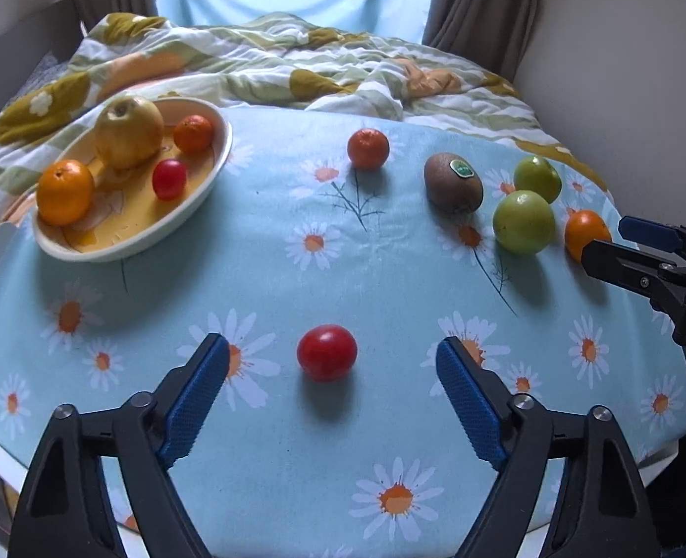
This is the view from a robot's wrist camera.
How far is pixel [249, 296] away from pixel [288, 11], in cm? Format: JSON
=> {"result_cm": 148.4}
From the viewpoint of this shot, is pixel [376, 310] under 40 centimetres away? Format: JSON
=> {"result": true}
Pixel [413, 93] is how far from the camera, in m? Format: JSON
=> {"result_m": 0.693}
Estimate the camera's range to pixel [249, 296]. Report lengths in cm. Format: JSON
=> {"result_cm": 19.1}
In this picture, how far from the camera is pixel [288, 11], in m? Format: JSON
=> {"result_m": 0.988}
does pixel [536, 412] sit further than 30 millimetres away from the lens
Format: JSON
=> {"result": true}
